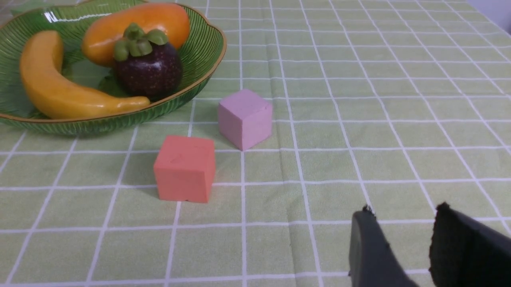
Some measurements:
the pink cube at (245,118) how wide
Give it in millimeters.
55 mm
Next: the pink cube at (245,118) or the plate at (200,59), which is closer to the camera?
the pink cube
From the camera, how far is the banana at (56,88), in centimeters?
32.2 cm
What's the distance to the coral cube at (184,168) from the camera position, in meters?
0.255 m
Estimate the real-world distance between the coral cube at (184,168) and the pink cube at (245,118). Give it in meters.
0.073 m
